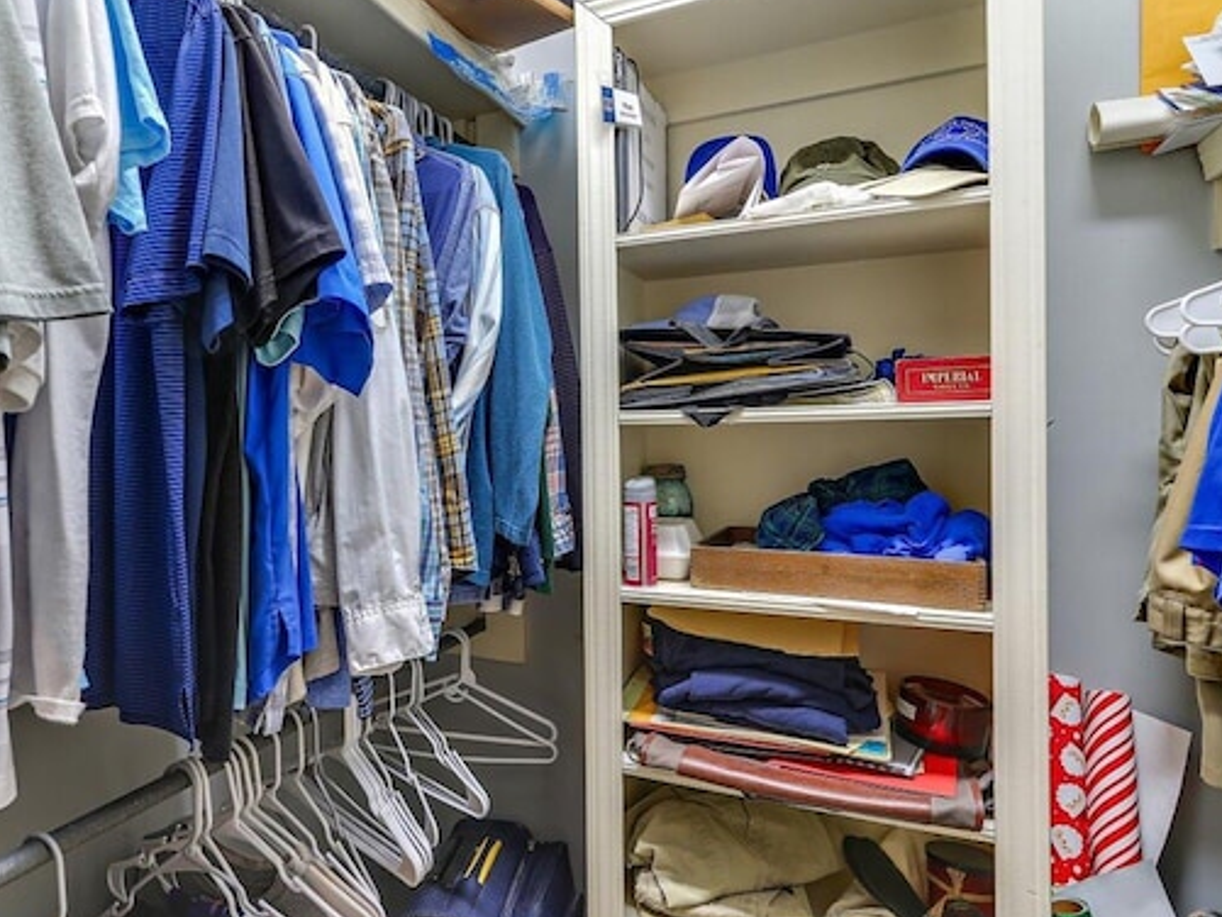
Which of these two is further from the camera: the blue baseball cap located at column 940, row 162, the point at column 352, row 610?
The blue baseball cap located at column 940, row 162 is more distant.

how far apart the folded blue clothing located at column 769, row 693 and the point at column 1181, row 269
(Unit: cm)
79.7 centimetres

How far is the red rolled item located at column 811, row 784 located from the point at column 1162, row 774 in cm?
It's about 48.7 centimetres.

Tell me the distance from the viewpoint to the red rolled item located at column 811, row 784. (Unit: cm)
113.8 centimetres.

Range to the folded blue clothing located at column 769, row 693 in cm?
Maybe 119.2 centimetres.

